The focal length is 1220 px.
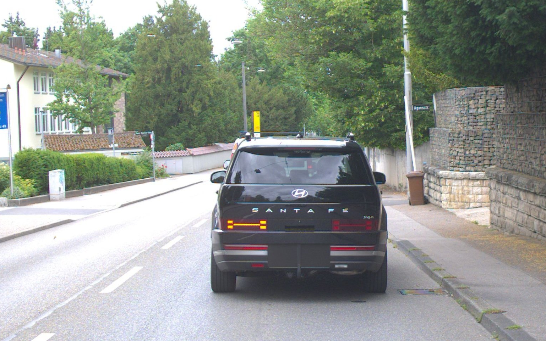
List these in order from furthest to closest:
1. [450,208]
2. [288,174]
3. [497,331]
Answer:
[450,208] > [288,174] > [497,331]

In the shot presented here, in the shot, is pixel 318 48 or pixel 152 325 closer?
pixel 152 325

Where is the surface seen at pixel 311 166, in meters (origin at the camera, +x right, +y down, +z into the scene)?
(0.39, -0.04, 12.11)

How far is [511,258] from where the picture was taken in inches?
630

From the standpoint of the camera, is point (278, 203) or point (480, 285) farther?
point (480, 285)

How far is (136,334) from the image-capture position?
33.5 feet

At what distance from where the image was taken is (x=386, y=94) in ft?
141

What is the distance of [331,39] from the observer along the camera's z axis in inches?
1681

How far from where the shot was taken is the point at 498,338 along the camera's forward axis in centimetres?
1003

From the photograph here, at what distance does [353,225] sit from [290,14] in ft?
108

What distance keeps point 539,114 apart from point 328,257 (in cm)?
877

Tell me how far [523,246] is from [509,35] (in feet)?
14.1

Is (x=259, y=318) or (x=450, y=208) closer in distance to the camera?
(x=259, y=318)

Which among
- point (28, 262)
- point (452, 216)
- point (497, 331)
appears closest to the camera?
point (497, 331)

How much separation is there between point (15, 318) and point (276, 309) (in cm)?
250

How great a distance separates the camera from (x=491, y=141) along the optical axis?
2895cm

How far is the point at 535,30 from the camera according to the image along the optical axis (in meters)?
14.0

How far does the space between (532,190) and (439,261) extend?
3997mm

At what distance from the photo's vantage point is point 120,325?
429 inches

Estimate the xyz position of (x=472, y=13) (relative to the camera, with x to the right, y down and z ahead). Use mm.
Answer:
(2662, -2089, 16221)

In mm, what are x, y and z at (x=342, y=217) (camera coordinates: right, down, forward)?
(685, 461, 12014)

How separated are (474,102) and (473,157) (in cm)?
134

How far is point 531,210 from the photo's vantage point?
1988cm
